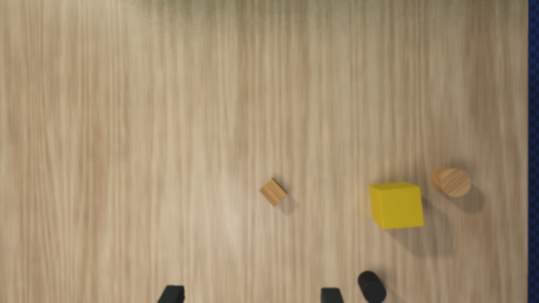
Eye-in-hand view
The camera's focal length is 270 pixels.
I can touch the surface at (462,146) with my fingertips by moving 29 cm right, 2 cm up and 28 cm forward.
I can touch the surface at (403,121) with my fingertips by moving 20 cm right, 6 cm up and 29 cm forward.
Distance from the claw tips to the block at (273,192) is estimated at 28 cm.
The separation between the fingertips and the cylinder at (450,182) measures 35 cm.
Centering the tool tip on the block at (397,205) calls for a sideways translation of 17 cm right.
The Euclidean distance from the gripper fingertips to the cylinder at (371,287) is 31 cm.
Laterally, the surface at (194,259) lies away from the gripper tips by 12 cm left.
